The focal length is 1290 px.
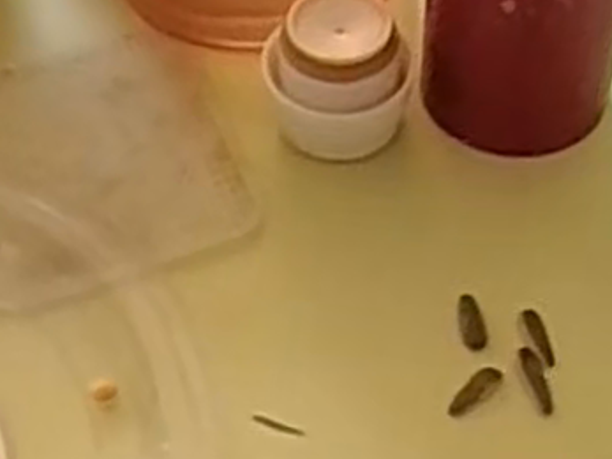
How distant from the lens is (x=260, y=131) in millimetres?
469

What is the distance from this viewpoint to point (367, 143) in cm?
45.4

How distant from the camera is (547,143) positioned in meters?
0.453

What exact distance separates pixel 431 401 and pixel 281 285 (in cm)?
6.3

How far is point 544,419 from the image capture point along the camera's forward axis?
39.4 centimetres

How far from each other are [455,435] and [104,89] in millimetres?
192

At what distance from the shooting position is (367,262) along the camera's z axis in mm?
435

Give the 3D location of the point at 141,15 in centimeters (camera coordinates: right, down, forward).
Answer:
(-6.5, -8.5, 50.4)

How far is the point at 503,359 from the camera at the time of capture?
0.407m

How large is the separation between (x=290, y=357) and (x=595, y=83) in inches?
5.60

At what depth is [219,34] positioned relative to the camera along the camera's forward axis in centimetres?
49.5

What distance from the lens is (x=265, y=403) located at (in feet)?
1.311

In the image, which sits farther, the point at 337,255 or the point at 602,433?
the point at 337,255

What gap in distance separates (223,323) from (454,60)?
0.121 meters

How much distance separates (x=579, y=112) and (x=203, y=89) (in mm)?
138

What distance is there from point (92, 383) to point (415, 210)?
12.7 centimetres

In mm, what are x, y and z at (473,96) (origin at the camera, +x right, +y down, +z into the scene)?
(58, -46, 445)

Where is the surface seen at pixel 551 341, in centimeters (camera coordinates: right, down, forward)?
(7.8, 3.5, 41.1)

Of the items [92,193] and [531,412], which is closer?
[531,412]

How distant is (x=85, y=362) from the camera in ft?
1.343

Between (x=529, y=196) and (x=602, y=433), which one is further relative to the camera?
(x=529, y=196)
